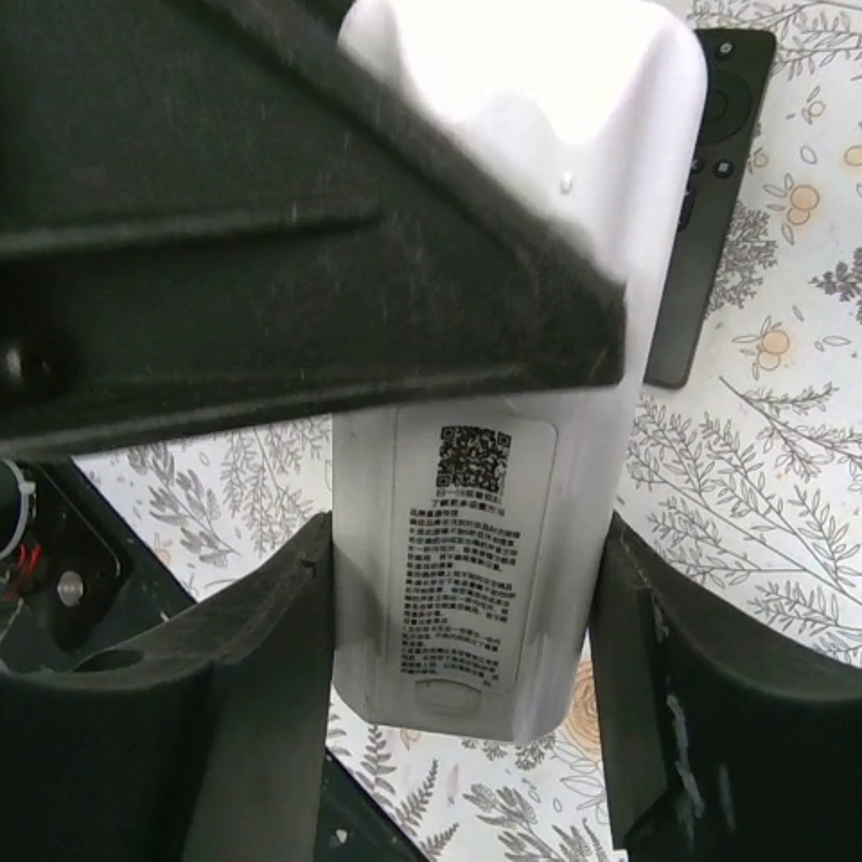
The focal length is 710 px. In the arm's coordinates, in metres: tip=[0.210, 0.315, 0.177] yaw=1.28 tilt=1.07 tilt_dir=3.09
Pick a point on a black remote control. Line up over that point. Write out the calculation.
Black remote control: at (740, 54)
Going straight down, the gripper lands at: (470, 529)
Offset right in the picture ≈ 0.057 m
Offset up in the picture ≈ 0.194 m
Picture right, in the arm's axes = (cos(yaw), sin(yaw)) = (cos(1.28), sin(1.28)) = (0.287, 0.958)
Picture up, in the arm's axes = (-sin(yaw), cos(yaw)) = (-0.958, 0.287)
Move = offset right × picture right + offset up × picture up = 0.057 × (0.287, 0.958) + 0.194 × (-0.958, 0.287) = (-0.169, 0.110) m
Goal = tip + move = (0.210, 0.315) + (-0.169, 0.110) = (0.041, 0.425) m
Distance to move = √((-0.169)² + 0.110²) = 0.202 m
Already lined up (within 0.02 m)? 0.202 ≥ 0.02, so no
